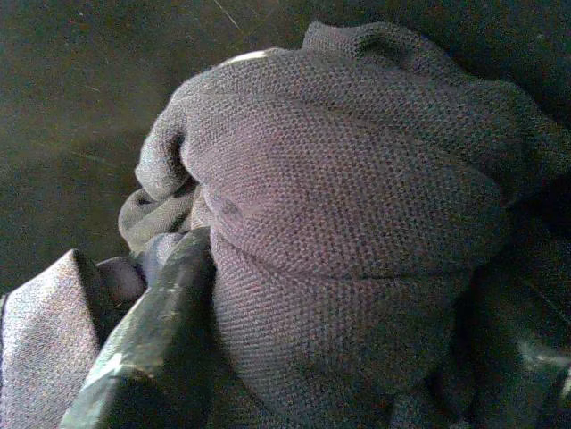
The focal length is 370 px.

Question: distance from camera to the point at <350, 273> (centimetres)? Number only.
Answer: 5.6

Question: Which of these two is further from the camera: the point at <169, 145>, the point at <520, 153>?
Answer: point at <169, 145>

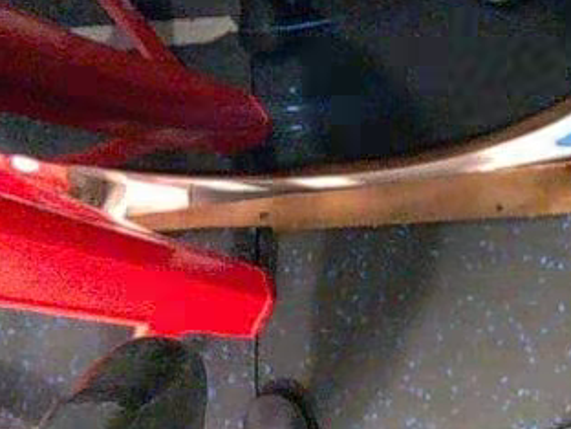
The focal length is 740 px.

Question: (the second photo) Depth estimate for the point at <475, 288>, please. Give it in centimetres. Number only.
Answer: 61.4

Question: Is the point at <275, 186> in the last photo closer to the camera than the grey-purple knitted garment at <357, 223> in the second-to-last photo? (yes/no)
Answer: no

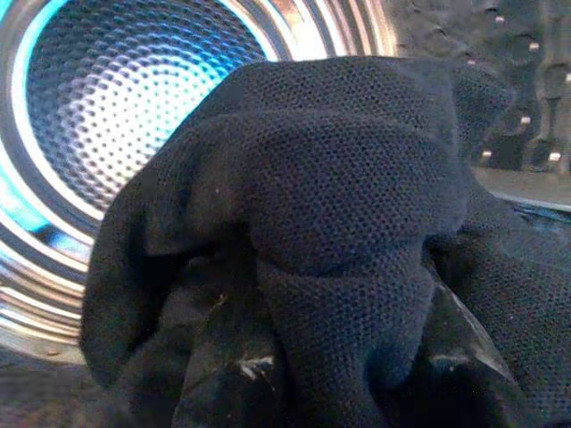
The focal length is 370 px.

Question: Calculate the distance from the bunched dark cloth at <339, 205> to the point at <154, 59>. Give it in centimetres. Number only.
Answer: 45.5

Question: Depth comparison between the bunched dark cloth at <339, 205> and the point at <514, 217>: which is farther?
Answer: point at <514, 217>

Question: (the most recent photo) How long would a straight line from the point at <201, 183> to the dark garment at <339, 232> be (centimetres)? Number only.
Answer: 3.1

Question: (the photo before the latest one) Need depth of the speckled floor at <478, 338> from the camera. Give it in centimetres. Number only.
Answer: 60.5

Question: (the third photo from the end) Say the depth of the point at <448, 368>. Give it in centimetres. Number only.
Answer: 7.1

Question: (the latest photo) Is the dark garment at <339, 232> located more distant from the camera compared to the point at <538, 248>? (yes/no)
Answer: no

